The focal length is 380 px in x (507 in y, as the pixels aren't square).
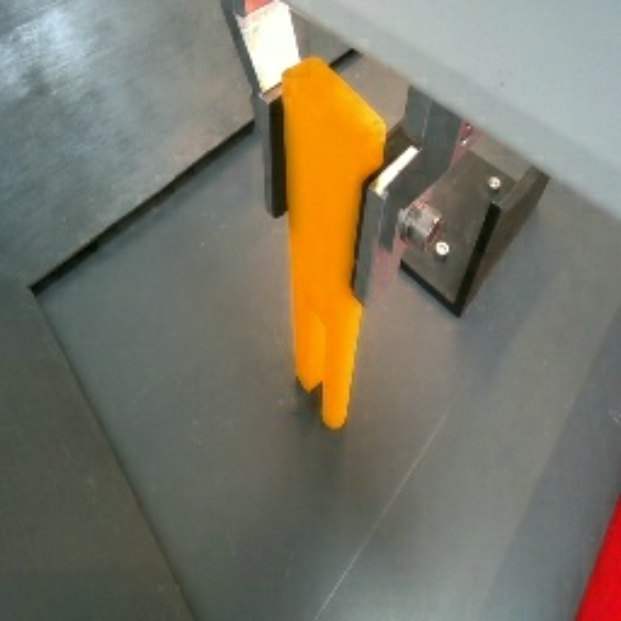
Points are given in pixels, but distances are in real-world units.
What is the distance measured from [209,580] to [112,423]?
0.095 m

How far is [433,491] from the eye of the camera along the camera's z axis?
21.1 cm

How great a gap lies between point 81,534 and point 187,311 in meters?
0.125

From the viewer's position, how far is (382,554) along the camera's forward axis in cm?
19.7

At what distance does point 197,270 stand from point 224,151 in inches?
4.21

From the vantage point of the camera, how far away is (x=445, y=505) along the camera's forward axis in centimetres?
20.7

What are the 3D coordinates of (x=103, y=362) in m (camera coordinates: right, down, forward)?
(-0.134, 0.025, 0.252)

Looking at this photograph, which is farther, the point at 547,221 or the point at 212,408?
the point at 547,221

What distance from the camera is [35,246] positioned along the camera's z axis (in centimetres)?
27.1

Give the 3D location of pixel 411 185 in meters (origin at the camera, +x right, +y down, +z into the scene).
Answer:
(0.030, -0.027, 0.106)

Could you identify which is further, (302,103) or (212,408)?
(212,408)

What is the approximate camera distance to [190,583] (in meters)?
0.193

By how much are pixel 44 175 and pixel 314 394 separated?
0.229 meters

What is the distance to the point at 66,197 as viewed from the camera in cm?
28.1

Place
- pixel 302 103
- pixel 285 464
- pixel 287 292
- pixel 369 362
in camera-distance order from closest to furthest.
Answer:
1. pixel 302 103
2. pixel 285 464
3. pixel 369 362
4. pixel 287 292

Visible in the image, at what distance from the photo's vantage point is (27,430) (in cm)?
19.2

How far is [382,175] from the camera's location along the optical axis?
0.106m

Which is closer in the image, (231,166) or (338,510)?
(338,510)

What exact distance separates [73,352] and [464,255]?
0.279 m

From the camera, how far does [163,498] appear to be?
21.2 cm

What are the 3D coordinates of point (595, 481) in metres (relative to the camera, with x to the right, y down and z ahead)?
(0.164, 0.071, 0.211)

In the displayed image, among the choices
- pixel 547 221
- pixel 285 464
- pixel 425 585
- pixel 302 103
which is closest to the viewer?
pixel 302 103

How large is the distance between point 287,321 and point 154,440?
0.102 metres
